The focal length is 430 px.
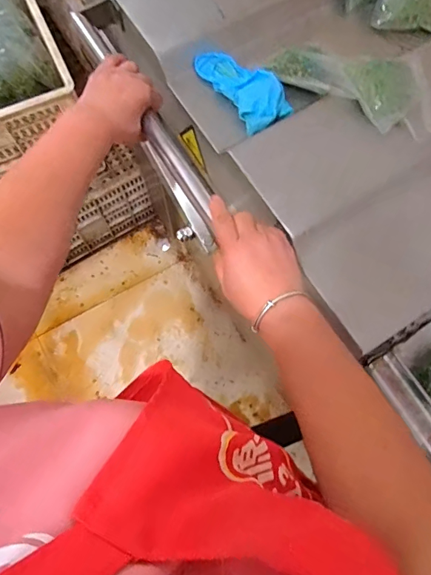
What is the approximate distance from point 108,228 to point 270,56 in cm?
95.8

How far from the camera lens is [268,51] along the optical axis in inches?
22.25

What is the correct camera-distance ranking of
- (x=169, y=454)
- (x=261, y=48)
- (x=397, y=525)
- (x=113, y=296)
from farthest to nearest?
1. (x=113, y=296)
2. (x=261, y=48)
3. (x=397, y=525)
4. (x=169, y=454)

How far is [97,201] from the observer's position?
1.25 m

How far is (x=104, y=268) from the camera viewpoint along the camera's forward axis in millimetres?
1478

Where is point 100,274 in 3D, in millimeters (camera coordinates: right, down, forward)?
(-390, -45, 1471)

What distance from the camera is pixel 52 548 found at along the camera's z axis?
0.18 meters

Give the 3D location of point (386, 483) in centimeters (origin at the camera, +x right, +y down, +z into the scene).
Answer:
(11.9, 13.6, 30.6)

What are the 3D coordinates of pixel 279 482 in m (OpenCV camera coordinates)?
(0.046, 0.141, 0.318)

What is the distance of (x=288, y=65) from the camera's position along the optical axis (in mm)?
512

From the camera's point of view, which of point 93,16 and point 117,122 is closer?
point 117,122

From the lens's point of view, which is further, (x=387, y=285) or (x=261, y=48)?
(x=261, y=48)

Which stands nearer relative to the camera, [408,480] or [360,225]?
[408,480]

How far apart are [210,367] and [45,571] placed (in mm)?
1193

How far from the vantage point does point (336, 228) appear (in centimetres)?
47.8

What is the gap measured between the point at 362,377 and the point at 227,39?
1.489 ft

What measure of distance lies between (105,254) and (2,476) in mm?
1346

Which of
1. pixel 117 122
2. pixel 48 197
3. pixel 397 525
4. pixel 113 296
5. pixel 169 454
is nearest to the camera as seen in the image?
pixel 169 454

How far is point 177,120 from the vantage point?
562 millimetres

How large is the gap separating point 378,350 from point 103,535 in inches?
18.35

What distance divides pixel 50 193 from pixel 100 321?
1.10m

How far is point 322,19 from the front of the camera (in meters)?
0.58

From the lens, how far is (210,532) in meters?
0.22
